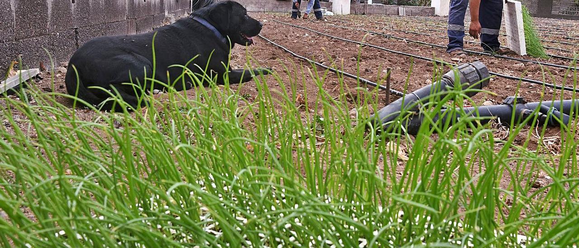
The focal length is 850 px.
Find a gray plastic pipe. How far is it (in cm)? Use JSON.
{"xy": [421, 95], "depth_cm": 345.1}
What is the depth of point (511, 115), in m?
3.624
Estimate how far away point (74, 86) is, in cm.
403.1
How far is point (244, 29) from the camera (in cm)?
467.8
